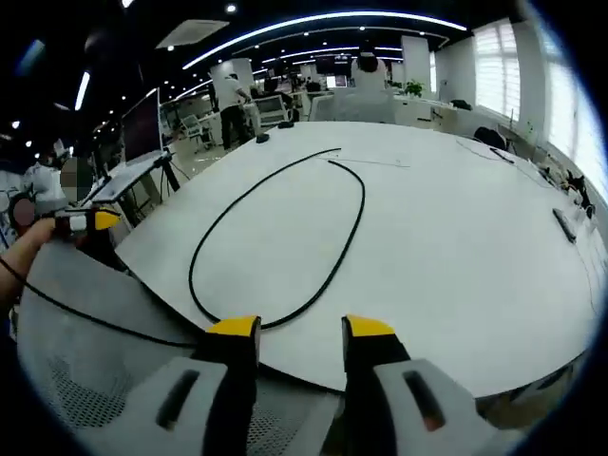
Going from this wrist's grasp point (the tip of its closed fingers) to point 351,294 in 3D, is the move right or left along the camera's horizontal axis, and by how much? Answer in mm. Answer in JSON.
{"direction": "right", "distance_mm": 53}

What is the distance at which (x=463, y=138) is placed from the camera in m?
0.488

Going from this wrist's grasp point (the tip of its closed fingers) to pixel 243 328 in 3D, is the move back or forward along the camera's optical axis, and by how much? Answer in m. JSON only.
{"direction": "back", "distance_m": 0.036}

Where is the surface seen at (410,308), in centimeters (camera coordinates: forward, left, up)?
(20.1, -12.7, -9.3)

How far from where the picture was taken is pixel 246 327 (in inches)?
3.58

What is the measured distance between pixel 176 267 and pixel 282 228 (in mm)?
212

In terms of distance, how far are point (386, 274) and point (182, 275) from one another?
320 millimetres

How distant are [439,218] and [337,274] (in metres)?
0.202

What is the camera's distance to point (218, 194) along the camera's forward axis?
0.446m

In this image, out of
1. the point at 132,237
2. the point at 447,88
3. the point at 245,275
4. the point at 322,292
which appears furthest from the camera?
the point at 447,88

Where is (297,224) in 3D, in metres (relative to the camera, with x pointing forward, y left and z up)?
(0.329, 0.010, 0.009)

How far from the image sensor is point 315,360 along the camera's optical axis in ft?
0.601

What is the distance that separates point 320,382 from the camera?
0.165m

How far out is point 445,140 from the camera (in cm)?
48.1

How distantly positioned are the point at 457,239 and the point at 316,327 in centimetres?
24.7

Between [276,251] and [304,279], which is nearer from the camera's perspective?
[304,279]

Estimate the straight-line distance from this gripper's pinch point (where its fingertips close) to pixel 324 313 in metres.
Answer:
0.104

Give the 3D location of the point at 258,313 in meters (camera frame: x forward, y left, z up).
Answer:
(0.234, 0.057, -0.104)

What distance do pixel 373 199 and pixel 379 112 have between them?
0.613m

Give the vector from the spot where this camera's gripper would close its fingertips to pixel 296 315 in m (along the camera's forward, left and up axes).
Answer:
(0.099, 0.012, -0.040)

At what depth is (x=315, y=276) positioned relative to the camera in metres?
0.257

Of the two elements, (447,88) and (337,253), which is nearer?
(337,253)

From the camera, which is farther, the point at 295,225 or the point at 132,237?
the point at 132,237

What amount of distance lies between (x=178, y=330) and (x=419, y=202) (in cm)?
43.6

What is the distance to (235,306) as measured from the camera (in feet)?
0.801

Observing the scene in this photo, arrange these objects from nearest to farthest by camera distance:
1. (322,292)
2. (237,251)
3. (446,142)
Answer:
(322,292), (237,251), (446,142)

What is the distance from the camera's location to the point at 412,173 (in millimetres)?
376
